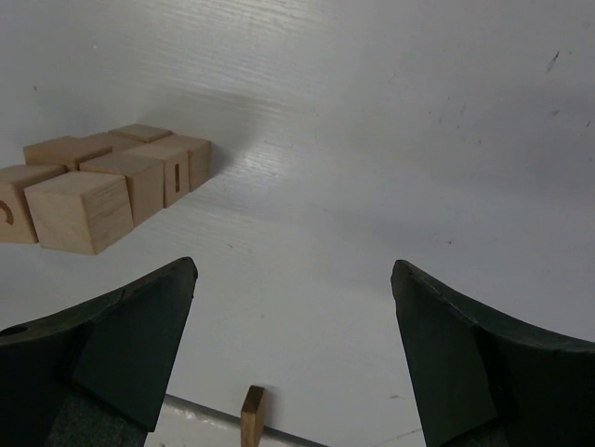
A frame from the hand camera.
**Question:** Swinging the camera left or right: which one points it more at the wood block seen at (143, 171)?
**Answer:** left

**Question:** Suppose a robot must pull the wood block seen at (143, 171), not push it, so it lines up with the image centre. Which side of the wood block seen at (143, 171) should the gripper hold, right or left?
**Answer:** right

